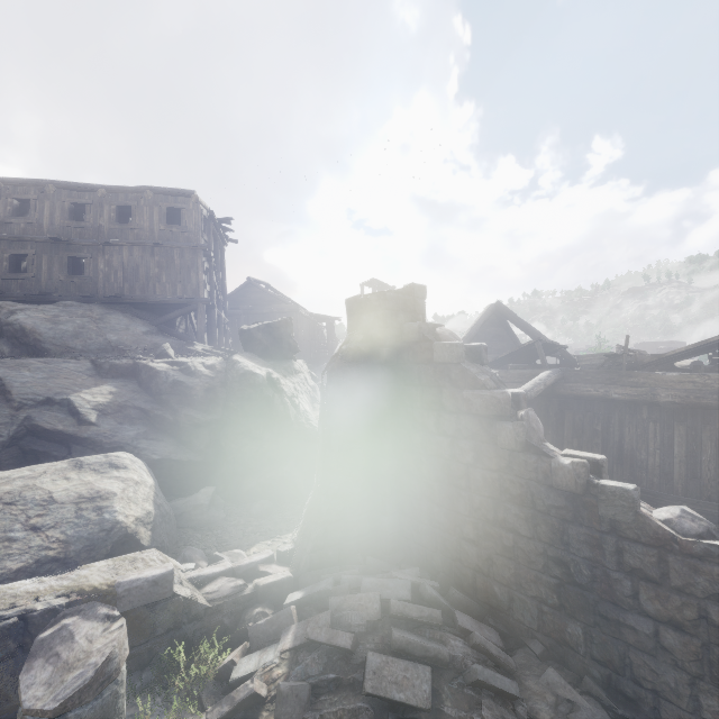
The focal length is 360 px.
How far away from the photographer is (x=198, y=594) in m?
5.11

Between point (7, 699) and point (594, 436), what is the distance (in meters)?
11.9

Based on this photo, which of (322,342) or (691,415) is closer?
(691,415)

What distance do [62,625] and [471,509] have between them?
5133mm

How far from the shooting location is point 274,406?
12.3 meters

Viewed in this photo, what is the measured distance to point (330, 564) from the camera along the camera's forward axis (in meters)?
6.38

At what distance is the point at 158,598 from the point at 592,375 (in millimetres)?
10782

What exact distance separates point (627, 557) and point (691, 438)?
618 cm

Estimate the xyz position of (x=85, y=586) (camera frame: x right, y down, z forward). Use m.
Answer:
(-3.35, 2.78, 4.40)

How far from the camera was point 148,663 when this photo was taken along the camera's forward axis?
470 cm

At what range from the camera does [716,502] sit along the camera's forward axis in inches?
315

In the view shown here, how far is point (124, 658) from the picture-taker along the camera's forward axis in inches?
95.7

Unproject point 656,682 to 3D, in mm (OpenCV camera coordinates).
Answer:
(3339, 3629, 4039)

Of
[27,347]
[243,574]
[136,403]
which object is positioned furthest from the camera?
[27,347]

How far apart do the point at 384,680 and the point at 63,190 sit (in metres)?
23.7

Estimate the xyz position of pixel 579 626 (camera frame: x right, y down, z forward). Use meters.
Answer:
(2.83, 3.43, 4.62)

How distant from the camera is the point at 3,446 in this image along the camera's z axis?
371 inches

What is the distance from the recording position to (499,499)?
17.9 feet

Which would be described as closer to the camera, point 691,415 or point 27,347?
point 691,415

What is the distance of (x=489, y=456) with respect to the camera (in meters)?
5.59

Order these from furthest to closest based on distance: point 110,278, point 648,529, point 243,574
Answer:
point 110,278 > point 243,574 > point 648,529

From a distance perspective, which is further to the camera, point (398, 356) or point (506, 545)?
point (398, 356)

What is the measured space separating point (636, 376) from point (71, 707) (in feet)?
37.5
